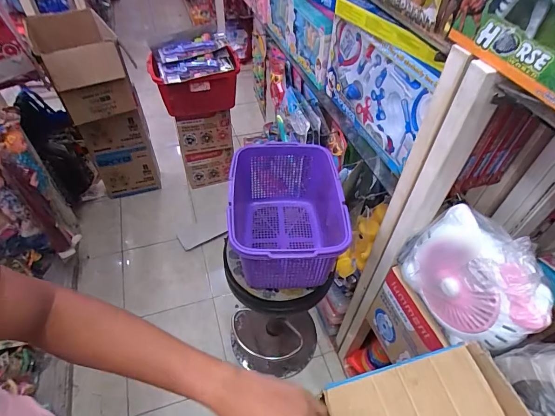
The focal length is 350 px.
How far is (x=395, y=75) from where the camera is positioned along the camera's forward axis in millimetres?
798

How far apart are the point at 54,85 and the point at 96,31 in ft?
1.062

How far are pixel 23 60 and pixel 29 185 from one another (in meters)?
0.472

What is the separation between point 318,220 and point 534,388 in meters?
0.684

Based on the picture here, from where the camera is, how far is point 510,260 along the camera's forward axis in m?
0.569

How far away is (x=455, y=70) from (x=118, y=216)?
1.864m

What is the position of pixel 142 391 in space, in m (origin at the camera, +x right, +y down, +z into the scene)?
(-0.525, 0.713, 1.358)

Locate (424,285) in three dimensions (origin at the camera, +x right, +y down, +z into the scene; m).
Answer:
(0.320, 0.167, 0.758)

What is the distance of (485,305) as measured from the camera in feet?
2.113

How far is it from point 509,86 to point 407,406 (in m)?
0.512

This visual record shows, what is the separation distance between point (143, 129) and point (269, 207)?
98.7 centimetres

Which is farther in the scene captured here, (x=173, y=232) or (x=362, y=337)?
(x=173, y=232)

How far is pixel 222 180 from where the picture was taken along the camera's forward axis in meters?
2.019

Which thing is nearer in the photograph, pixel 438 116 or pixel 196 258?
pixel 438 116

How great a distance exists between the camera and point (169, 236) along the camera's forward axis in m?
1.820

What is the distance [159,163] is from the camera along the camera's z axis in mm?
2068

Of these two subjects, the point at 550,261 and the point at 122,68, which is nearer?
the point at 550,261

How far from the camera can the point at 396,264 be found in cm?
86.8

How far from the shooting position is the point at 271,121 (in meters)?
2.070

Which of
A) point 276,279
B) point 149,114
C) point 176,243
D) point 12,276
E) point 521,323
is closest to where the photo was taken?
point 12,276

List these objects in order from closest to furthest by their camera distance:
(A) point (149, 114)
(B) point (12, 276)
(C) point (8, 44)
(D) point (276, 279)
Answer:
1. (B) point (12, 276)
2. (D) point (276, 279)
3. (C) point (8, 44)
4. (A) point (149, 114)

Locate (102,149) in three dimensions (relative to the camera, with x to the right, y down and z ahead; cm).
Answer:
(-87.9, -29.5, 174.9)

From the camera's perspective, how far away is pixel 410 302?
0.836 metres
